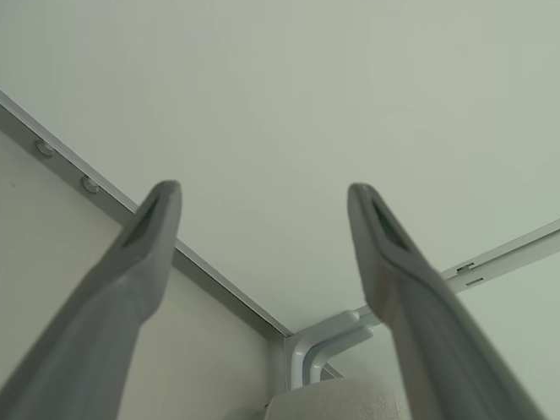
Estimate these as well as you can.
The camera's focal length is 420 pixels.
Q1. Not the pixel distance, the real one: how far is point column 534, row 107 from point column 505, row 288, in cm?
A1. 42.3 cm.

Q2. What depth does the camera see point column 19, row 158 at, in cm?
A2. 64.9 cm.

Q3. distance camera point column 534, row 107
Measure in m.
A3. 0.623 m.

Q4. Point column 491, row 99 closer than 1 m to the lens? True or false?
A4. True.

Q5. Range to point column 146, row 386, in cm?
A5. 66.6 cm.

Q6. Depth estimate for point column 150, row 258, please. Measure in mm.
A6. 82 mm.

